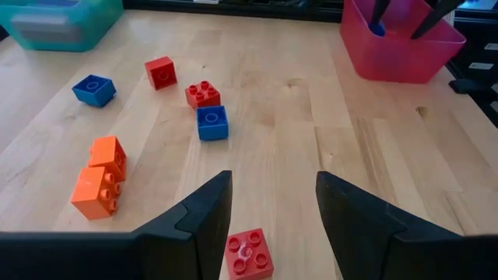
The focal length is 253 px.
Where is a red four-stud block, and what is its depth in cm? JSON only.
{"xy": [202, 94], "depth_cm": 29.6}
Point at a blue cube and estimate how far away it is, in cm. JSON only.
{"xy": [212, 122], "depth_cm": 26.9}
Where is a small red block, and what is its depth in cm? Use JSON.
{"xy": [249, 252], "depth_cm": 18.3}
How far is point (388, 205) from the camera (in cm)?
7.3
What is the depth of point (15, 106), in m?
0.302
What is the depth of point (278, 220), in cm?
22.0
